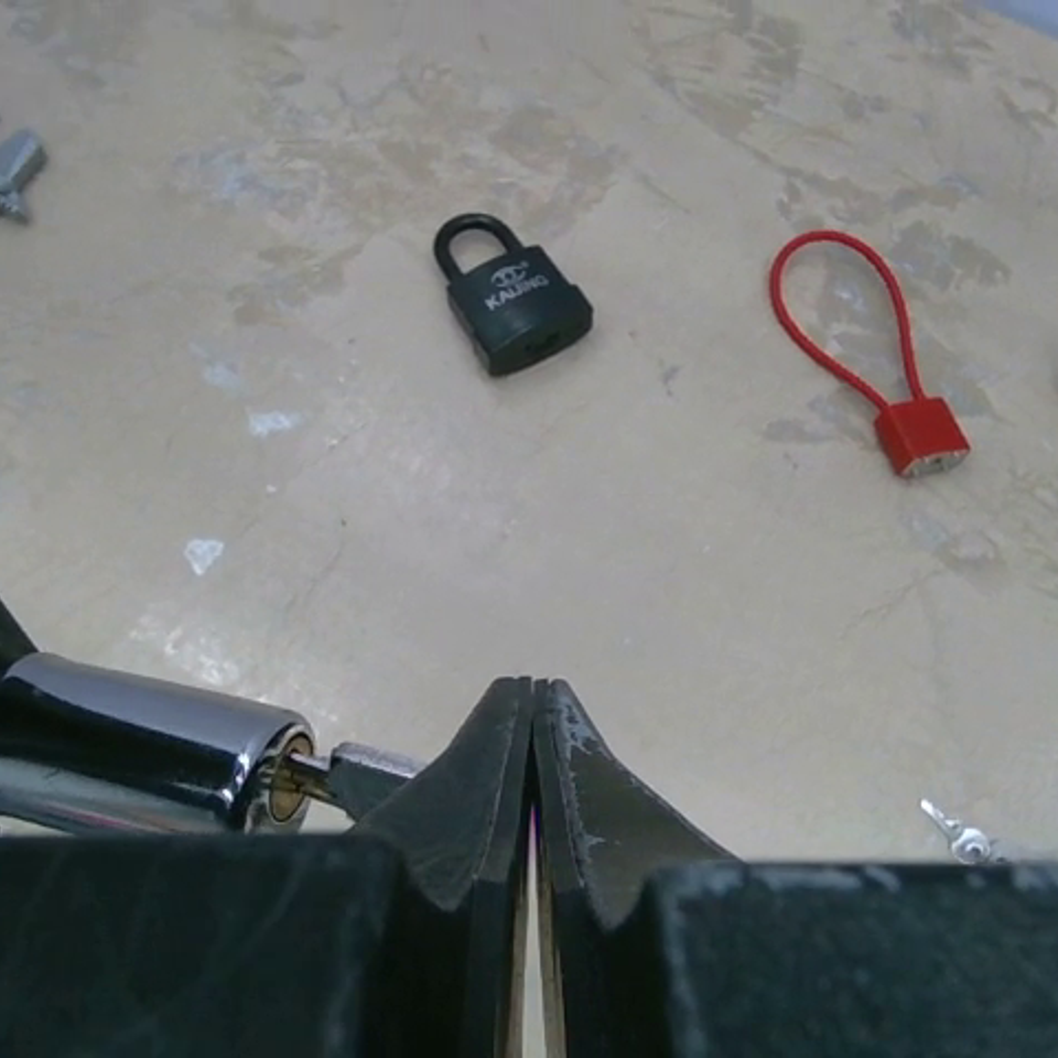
If the black padlock and the cylinder near (111, 750) were towed in a line straight toward the camera, would the cylinder near (111, 750) be in front? Answer in JSON.
Answer: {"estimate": "yes"}
Which direction should the black padlock be pushed, toward the camera or away from the camera, so it ends up the same distance from the lens as the cylinder near (111, 750)? Answer in JSON.
Answer: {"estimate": "toward the camera"}
To move the cylinder near (111, 750) onto the spot of the black padlock by the shortest path, which way does it go in the image, right or left? Answer in JSON.
Answer: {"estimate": "right"}
Moving from the cylinder near (111, 750) to the black padlock, does the horizontal pixel coordinate increase? Answer in JSON.
Answer: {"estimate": "yes"}
A horizontal line sweeps up the photo from the bottom edge. Which of the black padlock or the cylinder near (111, 750) does it touch first? Answer in JSON.
Answer: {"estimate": "the cylinder"}
If you crop this photo from the bottom edge upward, is the cylinder near (111, 750) the last of the two to be cut away, compared with the black padlock? Answer in JSON.
Answer: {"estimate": "no"}
